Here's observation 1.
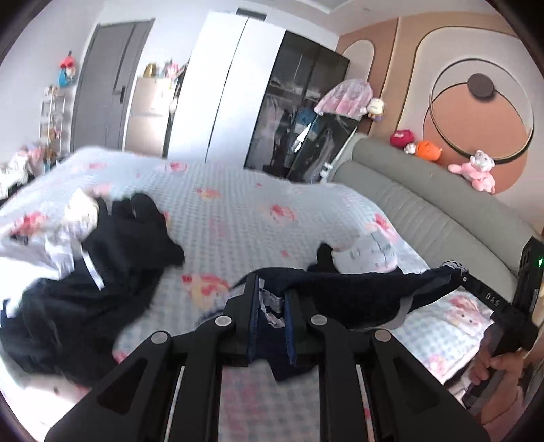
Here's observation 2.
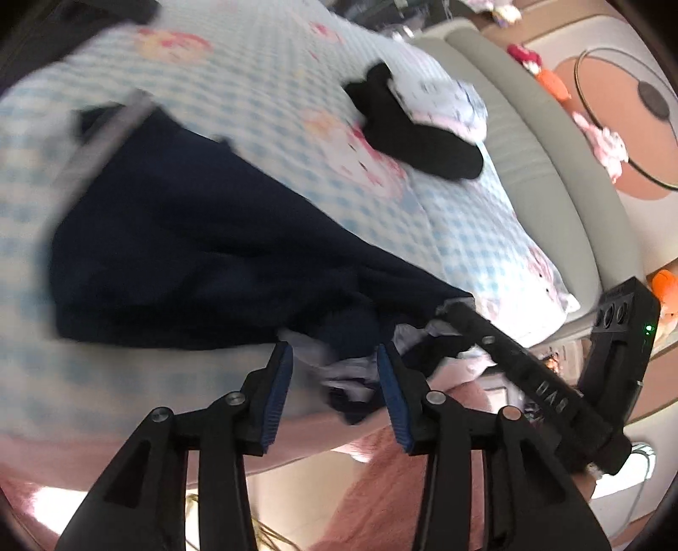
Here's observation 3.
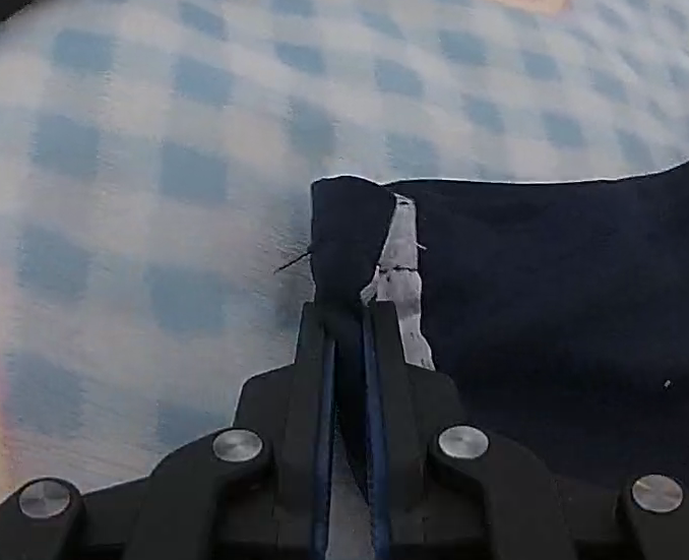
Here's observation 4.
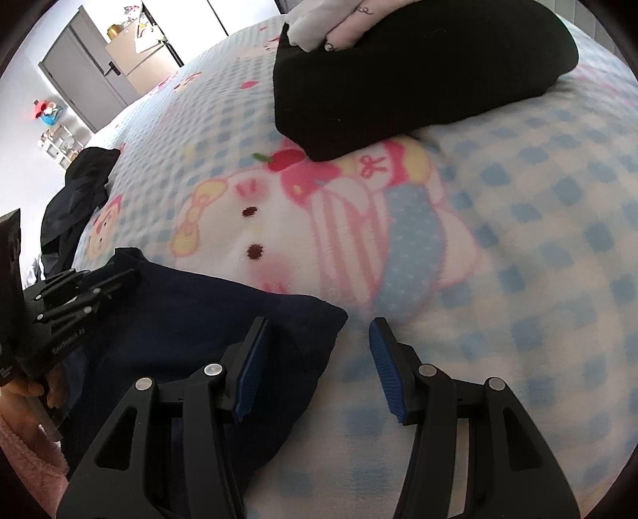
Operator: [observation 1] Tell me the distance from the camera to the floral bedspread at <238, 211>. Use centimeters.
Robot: 89.6 cm
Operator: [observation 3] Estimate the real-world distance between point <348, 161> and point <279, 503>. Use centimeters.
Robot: 10.2 cm
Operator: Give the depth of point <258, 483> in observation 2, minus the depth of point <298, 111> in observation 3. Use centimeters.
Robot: 35.9 cm
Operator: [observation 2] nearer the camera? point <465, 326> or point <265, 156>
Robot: point <465, 326>
